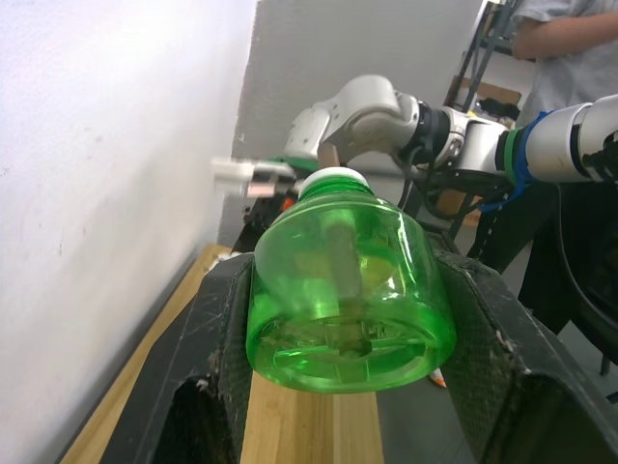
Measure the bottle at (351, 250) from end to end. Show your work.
Actual size ≈ 5.9 cm
Edges: (351, 169), (351, 391)
Size in pixels = 391 − 169 = 222 px
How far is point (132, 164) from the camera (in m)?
0.341
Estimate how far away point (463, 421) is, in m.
0.076
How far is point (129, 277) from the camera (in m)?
0.391
